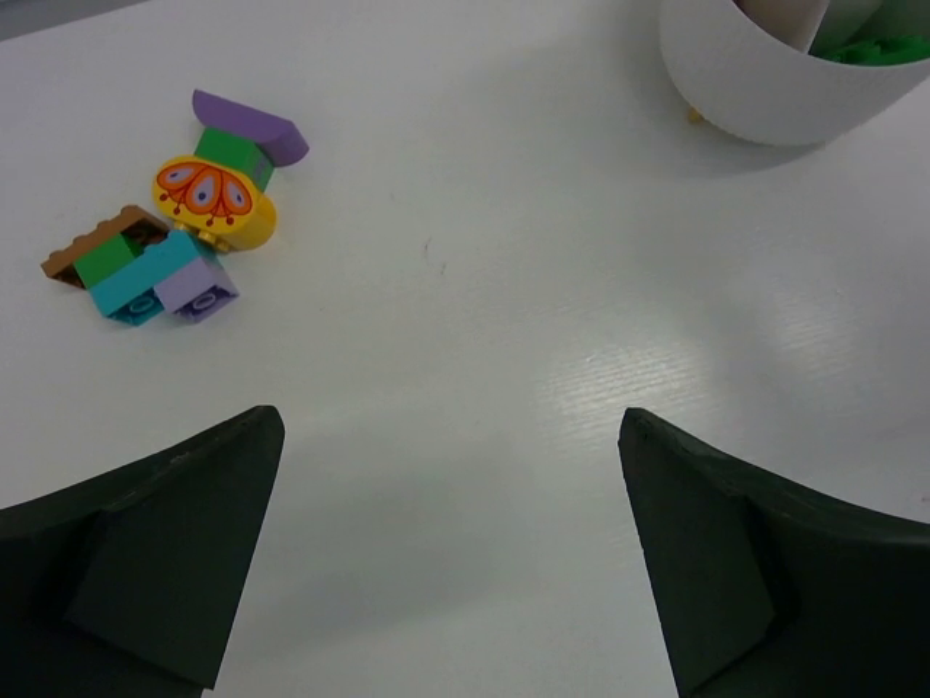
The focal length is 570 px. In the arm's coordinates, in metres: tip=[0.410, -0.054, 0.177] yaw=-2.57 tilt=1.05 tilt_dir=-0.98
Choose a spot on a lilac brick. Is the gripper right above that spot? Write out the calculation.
Lilac brick: at (198, 290)
Spot straight below the gripper: (472, 437)
Offset right in the image ≈ -0.151 m
Offset up in the image ≈ 0.080 m
Image right, in the arm's axes = (cos(yaw), sin(yaw)) = (cos(-2.57), sin(-2.57)) = (-0.841, -0.541)
Image up, in the arm's axes = (-sin(yaw), cos(yaw)) = (0.541, -0.841)
Move = offset right · image right + offset up · image up = -0.151 · (-0.841, -0.541) + 0.080 · (0.541, -0.841) = (0.170, 0.014) m
New position = tip + move = (0.410, -0.054) + (0.170, 0.014) = (0.580, -0.040) m
Length of the move = √(0.170² + 0.014²) = 0.171 m
Lined up (within 0.02 m)? 0.171 ≥ 0.02, so no
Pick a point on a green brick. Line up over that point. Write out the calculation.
Green brick: at (224, 149)
Spot straight below the gripper: (472, 437)
Offset right in the image ≈ -0.141 m
Offset up in the image ≈ 0.163 m
Image right, in the arm's axes = (cos(yaw), sin(yaw)) = (cos(-2.57), sin(-2.57)) = (-0.841, -0.541)
Image up, in the arm's axes = (-sin(yaw), cos(yaw)) = (0.541, -0.841)
Move = offset right · image right + offset up · image up = -0.141 · (-0.841, -0.541) + 0.163 · (0.541, -0.841) = (0.207, -0.061) m
New position = tip + move = (0.410, -0.054) + (0.207, -0.061) = (0.617, -0.115) m
Length of the move = √(0.207² + (-0.061)²) = 0.216 m
Lined up to begin with (within 0.02 m)? 0.216 ≥ 0.02, so no
